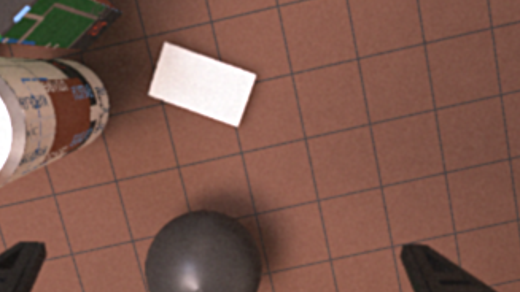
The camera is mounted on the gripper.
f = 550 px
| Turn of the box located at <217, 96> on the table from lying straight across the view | 20° |
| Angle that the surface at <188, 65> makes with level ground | 0° |
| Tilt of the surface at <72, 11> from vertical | 0° |
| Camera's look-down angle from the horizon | 82° |
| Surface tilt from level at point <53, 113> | 90° |
